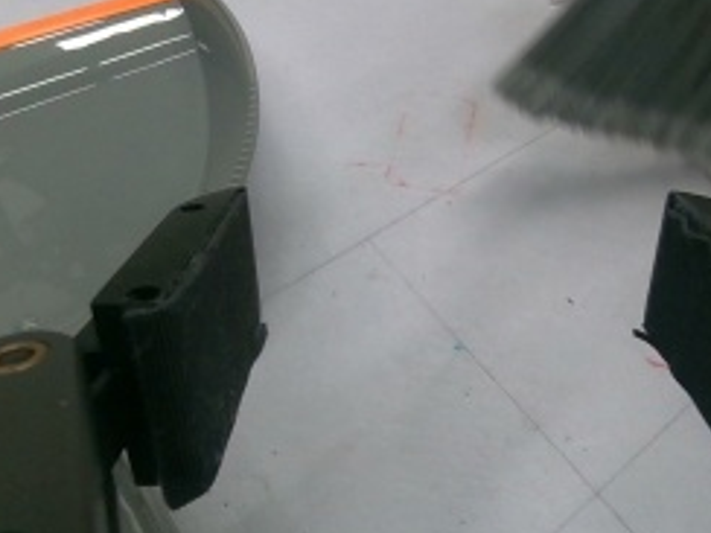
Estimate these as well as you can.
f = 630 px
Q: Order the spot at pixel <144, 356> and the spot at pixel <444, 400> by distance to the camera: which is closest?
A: the spot at pixel <144, 356>
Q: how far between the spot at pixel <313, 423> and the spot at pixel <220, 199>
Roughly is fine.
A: approx. 0.07 m
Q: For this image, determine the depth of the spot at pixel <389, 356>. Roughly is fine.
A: approx. 0.17 m
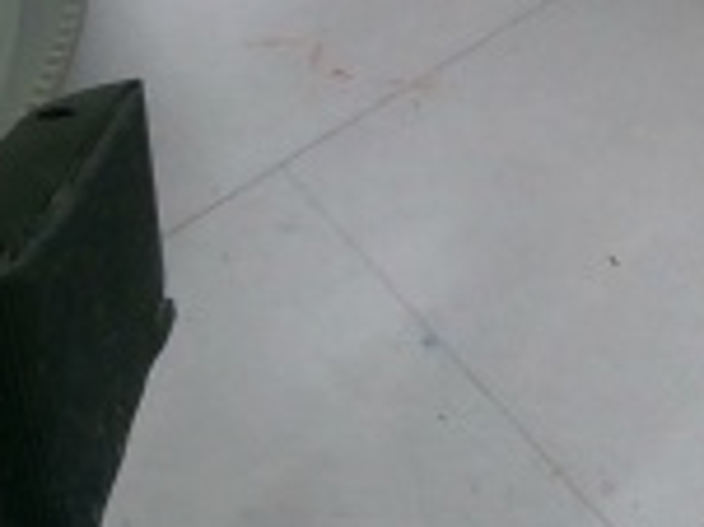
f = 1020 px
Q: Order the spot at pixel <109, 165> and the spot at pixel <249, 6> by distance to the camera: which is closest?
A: the spot at pixel <109, 165>
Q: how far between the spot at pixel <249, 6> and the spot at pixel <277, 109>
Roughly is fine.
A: approx. 0.03 m
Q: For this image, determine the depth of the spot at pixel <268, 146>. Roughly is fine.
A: approx. 0.18 m
